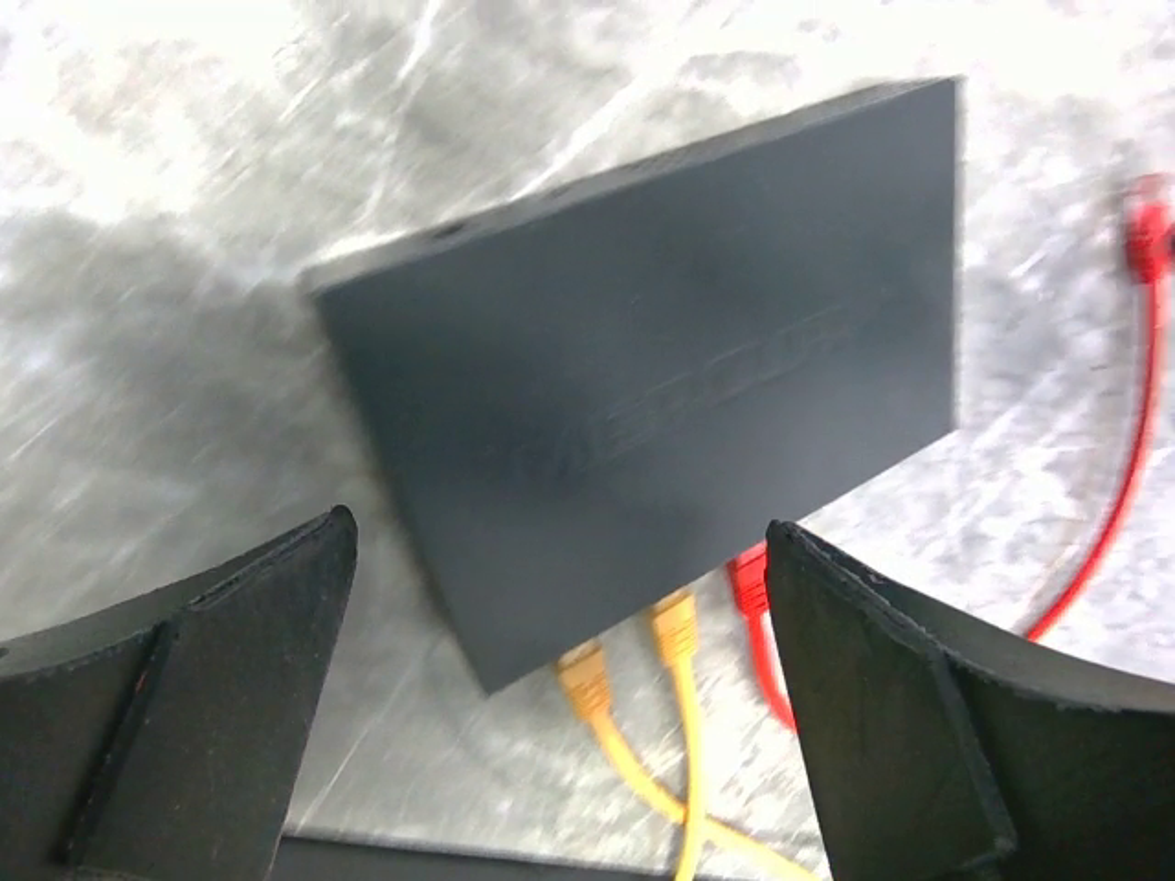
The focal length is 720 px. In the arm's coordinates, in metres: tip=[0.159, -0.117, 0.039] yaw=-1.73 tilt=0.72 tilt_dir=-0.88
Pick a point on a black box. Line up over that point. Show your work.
Black box: at (630, 366)
Going straight down, the gripper lands at: (539, 515)
Error right in the image ~ 0.021 m
Error up in the image ~ 0.031 m
Image right, in the arm's axes = (cos(yaw), sin(yaw)) = (cos(-1.73), sin(-1.73)) = (-0.159, -0.987)
Image up, in the arm's axes = (-sin(yaw), cos(yaw)) = (0.987, -0.159)
Move = error right * image right + error up * image up = 0.021 * (-0.159, -0.987) + 0.031 * (0.987, -0.159) = (0.027, -0.026) m
Goal = tip + move = (0.159, -0.117) + (0.027, -0.026) = (0.186, -0.143) m
Distance to move = sqrt(0.027**2 + (-0.026)**2) = 0.037 m
Lined up before moving (within 0.02 m)? 0.037 >= 0.02, so no
